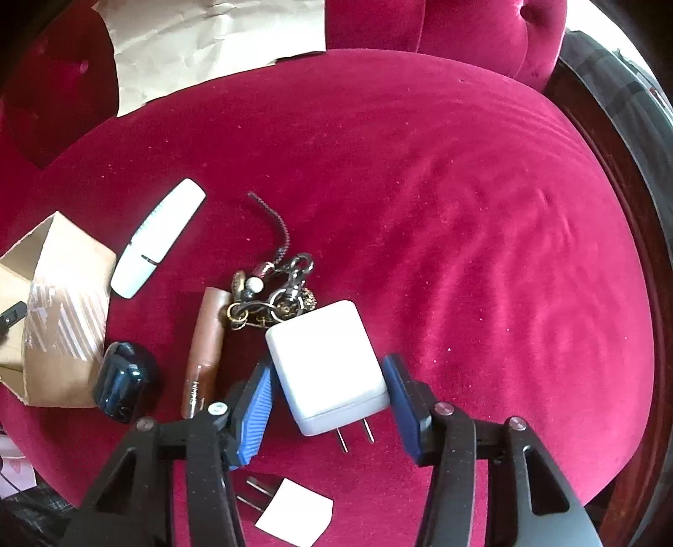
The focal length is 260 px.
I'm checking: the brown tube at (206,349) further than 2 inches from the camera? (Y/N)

Y.

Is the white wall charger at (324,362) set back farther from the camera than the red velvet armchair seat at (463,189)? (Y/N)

N.

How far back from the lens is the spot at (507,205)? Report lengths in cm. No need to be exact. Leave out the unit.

15

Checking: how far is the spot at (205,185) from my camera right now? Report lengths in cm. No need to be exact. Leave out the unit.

16

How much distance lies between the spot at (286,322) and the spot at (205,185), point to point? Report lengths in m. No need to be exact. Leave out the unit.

0.13

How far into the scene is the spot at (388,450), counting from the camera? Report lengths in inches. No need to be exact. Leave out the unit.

5

